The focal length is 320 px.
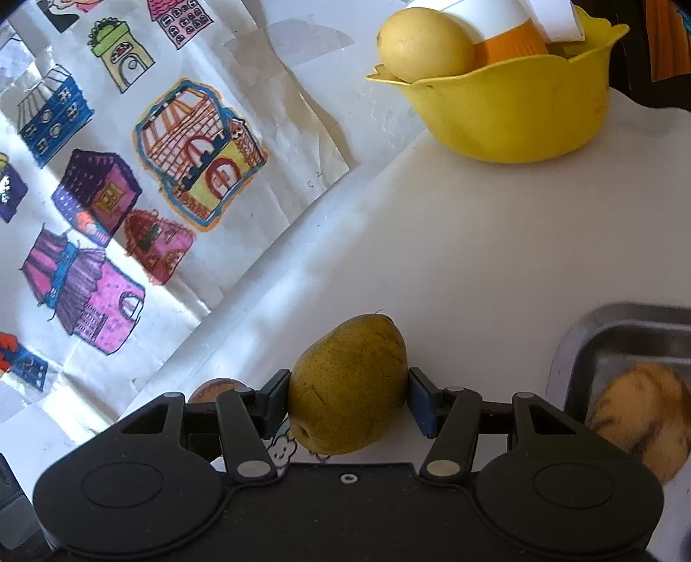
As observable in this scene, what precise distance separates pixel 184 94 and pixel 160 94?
18 millimetres

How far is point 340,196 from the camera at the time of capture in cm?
28.8

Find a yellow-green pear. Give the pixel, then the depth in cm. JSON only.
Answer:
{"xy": [349, 383], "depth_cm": 11.2}

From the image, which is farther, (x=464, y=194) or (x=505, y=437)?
(x=464, y=194)

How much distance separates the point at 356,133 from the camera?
0.27 metres

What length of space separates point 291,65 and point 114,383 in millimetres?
304

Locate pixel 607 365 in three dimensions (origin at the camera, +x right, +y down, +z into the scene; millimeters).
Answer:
(115, 30, 108)

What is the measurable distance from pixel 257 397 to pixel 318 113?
0.783 ft

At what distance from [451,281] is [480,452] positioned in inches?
4.11

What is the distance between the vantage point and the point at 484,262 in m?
0.18

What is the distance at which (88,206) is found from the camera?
161mm

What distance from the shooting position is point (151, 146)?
0.18 m

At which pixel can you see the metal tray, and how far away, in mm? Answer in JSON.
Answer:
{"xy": [575, 342], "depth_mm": 121}

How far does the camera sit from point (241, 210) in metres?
0.23

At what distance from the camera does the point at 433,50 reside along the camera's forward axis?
135mm

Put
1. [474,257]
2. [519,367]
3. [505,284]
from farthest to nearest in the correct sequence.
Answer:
[474,257] → [505,284] → [519,367]

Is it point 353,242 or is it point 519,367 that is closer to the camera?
point 519,367

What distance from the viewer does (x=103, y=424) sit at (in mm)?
207

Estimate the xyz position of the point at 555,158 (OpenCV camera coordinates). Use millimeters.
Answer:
(158, -107, 194)
